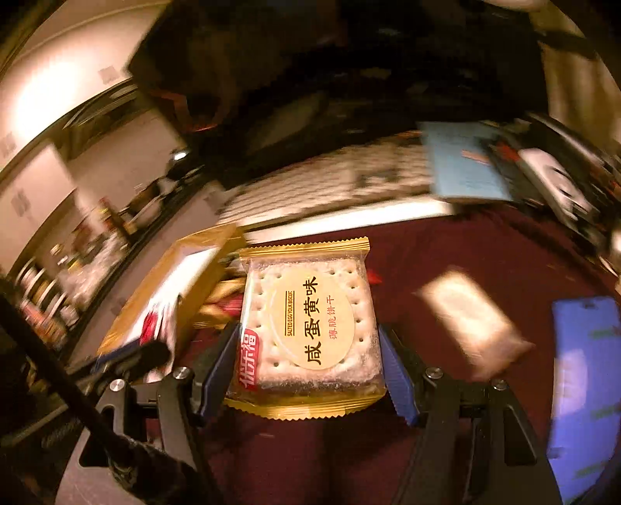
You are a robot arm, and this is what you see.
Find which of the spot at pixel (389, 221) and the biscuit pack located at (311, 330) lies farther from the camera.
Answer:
The spot at pixel (389, 221) is further.
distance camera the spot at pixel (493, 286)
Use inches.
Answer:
Looks like 5.5 inches.
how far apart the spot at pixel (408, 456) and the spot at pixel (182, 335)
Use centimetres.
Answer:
Estimated: 27.0 centimetres.
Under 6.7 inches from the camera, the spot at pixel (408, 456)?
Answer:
Yes
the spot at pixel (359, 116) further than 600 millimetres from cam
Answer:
No
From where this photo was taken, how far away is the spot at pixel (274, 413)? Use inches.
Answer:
3.6 inches from the camera.
